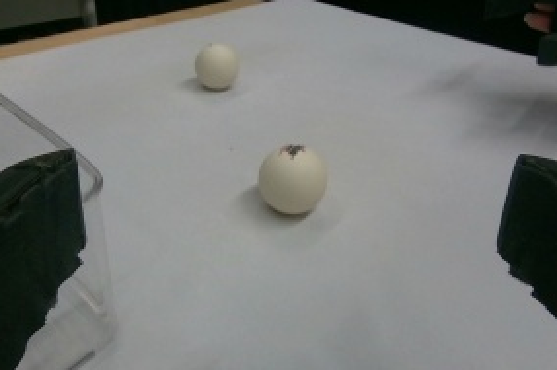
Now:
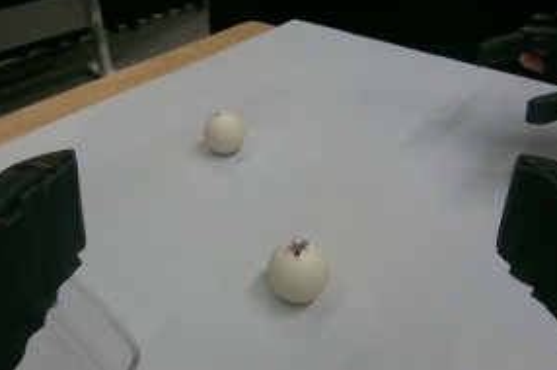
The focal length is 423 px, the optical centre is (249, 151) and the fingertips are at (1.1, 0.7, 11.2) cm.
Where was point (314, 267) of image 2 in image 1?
[311, 170]
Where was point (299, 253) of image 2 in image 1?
[295, 153]
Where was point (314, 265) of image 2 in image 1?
[311, 168]
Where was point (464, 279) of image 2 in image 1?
[469, 210]
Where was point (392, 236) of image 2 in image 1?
[392, 167]
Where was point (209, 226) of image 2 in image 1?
[196, 147]
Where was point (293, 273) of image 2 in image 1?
[288, 176]
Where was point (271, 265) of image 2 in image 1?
[263, 173]
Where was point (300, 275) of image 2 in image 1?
[296, 178]
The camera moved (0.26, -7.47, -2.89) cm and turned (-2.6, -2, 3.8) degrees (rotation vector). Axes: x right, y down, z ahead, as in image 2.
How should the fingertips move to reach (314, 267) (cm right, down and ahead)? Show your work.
Same point in image 1: (311, 170)
Lens distortion: small
Corrected for the turn = (311, 170) rotated by (2.6, 2, -3.8) degrees = (327, 146)
Disparity in y = 146 - 267 = -121 px
Pixels from centre = 146 - 151 = -5 px
Depth = (focal length * move down - pixels from centre * move ahead) / disparity = (423 * (-7.47) - (-5) * (-2.89)) / (-121) = (-3159.81 - 14.45) / (-121) = -3174.26 / (-121) = 26.2 cm
Right of the camera = (x - centre x) * depth / focal length = (314 - 249) * 26.2 / 423 = 4.0 cm
Down from the camera = (y - centre y) * depth / focal length = (267 - 151) * 26.2 / 423 = 7.2 cm
Offset = (right, down, depth) - fingertips = (4.0, 7.2, 26.2) - (1.1, 0.7, 11.2) = (2.9, 6.5, 15.0) cm
Is that point where the fingertips would close? no
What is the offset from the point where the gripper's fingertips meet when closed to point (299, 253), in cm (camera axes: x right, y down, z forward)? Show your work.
Same point in image 1: (295, 153)
Lens distortion: small
Corrected for the turn = (295, 153) rotated by (2.6, 2, -3.8) degrees = (309, 130)
Disparity in y = 130 - 253 = -123 px
Pixels from centre = 130 - 151 = -21 px
Depth = (focal length * move down - pixels from centre * move ahead) / disparity = (423 * (-7.47) - (-21) * (-2.89)) / (-123) = (-3159.81 - 60.69) / (-123) = -3220.5 / (-123) = 26.2 cm
Right of the camera = (x - centre x) * depth / focal length = (299 - 249) * 26.2 / 423 = 3.1 cm
Down from the camera = (y - centre y) * depth / focal length = (253 - 151) * 26.2 / 423 = 6.3 cm
Offset = (right, down, depth) - fingertips = (3.1, 6.3, 26.2) - (1.1, 0.7, 11.2) = (2.0, 5.6, 15.0) cm
Is that point where the fingertips would close? no
